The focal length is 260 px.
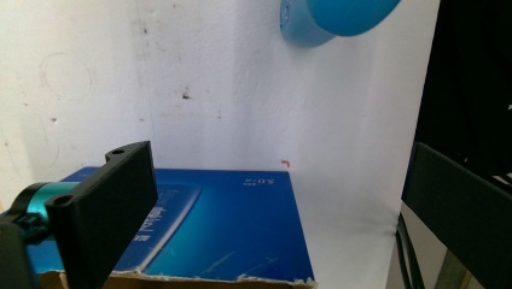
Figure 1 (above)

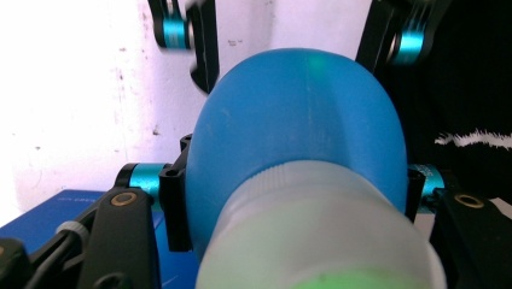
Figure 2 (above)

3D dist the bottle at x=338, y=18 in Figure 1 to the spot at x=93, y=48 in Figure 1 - 25.9 centimeters
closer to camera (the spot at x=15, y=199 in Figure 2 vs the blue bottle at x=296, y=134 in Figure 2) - the blue bottle at x=296, y=134 in Figure 2
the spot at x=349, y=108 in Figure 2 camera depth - 8.4 centimeters
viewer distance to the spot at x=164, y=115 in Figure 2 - 32.1 centimeters
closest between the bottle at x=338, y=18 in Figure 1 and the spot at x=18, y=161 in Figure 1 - the bottle at x=338, y=18 in Figure 1
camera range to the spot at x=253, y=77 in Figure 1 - 27.9 centimeters
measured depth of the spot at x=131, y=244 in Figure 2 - 6.6 centimeters
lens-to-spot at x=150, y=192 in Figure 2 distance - 9.9 centimeters
